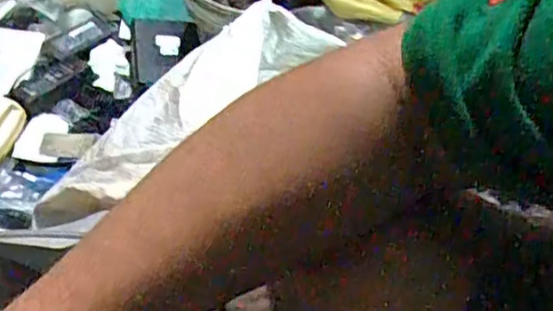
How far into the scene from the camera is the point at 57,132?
3.531ft

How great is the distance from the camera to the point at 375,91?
29.3 cm

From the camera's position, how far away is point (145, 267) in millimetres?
278

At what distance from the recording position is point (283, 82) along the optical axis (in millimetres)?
304

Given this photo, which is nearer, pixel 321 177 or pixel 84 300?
pixel 84 300

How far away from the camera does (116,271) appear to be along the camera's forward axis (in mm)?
277

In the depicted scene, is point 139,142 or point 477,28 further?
point 139,142

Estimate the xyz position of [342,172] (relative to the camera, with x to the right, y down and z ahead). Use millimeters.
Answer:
(35, 9, 328)

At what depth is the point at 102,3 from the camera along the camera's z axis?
1.262 m

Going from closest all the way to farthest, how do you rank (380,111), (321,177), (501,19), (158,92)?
(501,19), (380,111), (321,177), (158,92)

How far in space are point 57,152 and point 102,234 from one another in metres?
0.824

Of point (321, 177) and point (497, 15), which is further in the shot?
point (321, 177)

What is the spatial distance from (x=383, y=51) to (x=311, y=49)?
1.338ft

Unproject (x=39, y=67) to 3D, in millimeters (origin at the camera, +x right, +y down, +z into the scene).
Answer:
(-431, -161, 1123)

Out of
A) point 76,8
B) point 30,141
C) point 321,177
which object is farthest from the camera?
point 76,8

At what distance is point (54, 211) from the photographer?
769mm

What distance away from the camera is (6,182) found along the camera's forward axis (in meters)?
0.990

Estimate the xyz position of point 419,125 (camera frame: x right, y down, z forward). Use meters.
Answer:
(0.067, -0.014, 0.297)

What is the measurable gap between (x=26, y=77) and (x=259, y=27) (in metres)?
0.586

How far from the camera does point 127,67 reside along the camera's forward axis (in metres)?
1.144

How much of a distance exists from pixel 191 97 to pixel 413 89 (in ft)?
1.585

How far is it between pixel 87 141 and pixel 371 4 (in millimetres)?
532

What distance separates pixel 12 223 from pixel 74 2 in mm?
483
